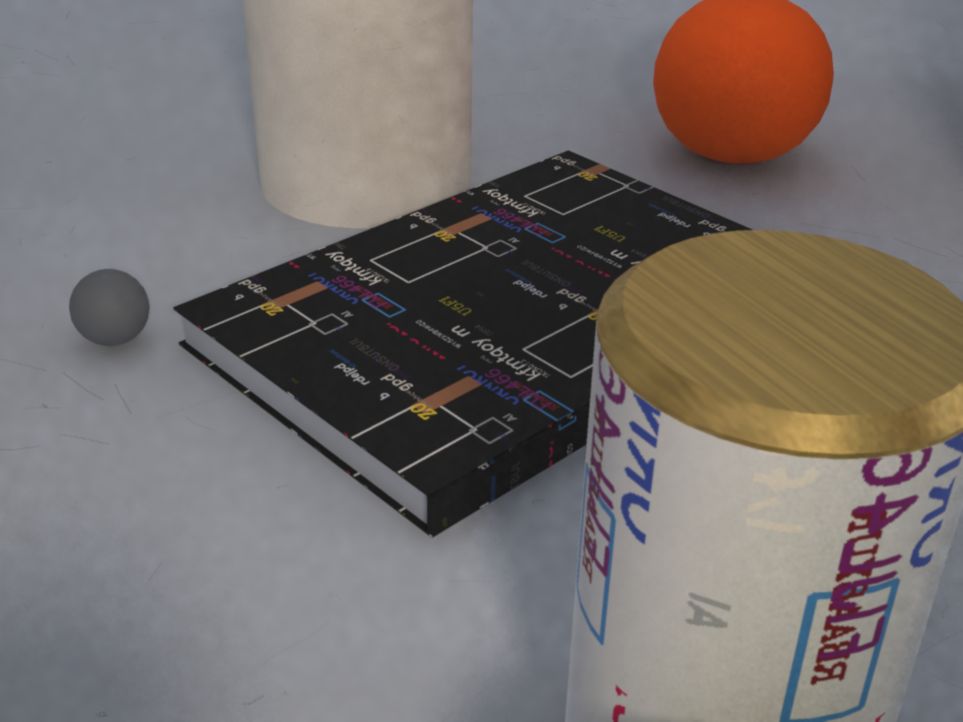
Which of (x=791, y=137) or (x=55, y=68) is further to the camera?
(x=55, y=68)

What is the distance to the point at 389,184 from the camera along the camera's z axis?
476 mm

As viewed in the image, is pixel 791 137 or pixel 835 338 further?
pixel 791 137

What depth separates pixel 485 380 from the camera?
0.37 meters

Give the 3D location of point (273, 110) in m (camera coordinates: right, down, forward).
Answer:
(-0.080, -0.097, 0.471)

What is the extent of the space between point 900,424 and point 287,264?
0.936 ft

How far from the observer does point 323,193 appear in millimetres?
479

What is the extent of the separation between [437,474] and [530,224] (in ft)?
0.50

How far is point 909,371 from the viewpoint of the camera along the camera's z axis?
0.19 m

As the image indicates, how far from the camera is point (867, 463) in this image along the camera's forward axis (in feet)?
0.59

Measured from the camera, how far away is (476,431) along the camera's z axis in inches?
13.81

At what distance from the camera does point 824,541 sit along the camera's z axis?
0.614 feet

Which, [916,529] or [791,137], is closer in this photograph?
[916,529]

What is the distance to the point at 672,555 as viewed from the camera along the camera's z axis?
199 millimetres

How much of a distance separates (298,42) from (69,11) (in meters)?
0.32

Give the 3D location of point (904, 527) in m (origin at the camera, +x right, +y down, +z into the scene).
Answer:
(0.066, 0.026, 0.189)

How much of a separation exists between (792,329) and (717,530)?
3.5cm

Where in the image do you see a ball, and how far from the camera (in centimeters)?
(109, 307), 39.6 centimeters
